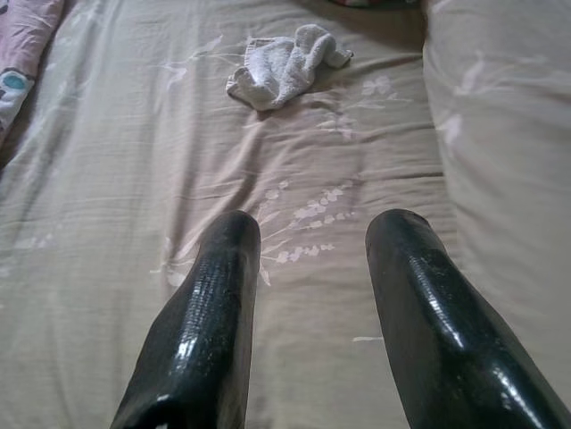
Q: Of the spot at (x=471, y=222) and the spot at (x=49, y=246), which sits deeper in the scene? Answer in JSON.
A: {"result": "spot at (x=49, y=246)"}
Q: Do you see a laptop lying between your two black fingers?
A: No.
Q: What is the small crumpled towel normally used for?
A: Wiping or drying things.
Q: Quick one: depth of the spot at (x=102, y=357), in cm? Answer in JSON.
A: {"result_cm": 37.8}
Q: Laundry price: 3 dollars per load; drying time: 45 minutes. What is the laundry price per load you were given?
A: The laundry price is 3 dollars per load.
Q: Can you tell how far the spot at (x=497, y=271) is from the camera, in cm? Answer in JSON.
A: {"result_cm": 27.5}
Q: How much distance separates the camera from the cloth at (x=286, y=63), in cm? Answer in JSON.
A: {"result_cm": 56.4}
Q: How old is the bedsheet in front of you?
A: Can't tell from the photo.
